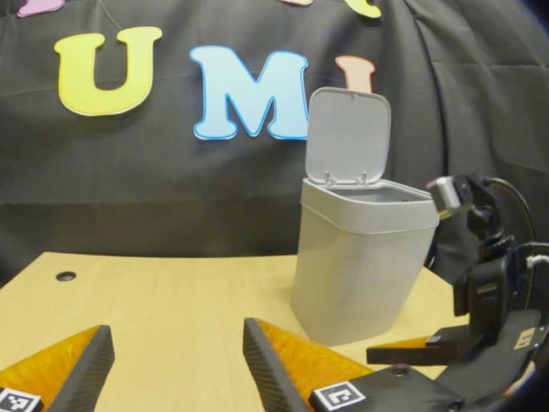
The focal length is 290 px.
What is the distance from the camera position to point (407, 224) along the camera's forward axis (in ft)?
1.442

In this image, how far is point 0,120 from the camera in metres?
0.533

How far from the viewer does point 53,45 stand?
556 mm

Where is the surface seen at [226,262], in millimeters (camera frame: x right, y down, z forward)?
(-135, 189, 830)

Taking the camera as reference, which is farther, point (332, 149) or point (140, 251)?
point (140, 251)

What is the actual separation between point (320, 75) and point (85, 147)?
792 mm

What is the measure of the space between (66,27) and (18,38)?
18.1cm

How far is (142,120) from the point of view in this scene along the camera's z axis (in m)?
0.712

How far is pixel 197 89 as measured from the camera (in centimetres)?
74.9

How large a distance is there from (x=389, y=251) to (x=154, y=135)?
67.5 cm

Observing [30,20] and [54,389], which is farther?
[30,20]

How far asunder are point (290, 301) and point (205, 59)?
76.7 cm

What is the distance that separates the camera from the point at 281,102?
2.724 feet

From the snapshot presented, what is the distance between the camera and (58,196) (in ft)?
2.186

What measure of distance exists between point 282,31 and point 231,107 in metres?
0.373

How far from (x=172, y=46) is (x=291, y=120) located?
0.442 meters

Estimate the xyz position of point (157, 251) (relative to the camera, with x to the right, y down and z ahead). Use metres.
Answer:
(-0.348, 0.160, 0.808)

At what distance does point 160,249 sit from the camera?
31.87 inches

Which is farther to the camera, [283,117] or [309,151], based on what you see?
[283,117]

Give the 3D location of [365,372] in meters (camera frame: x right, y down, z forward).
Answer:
(0.044, 0.072, 0.094)

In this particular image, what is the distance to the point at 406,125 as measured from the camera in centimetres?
98.5
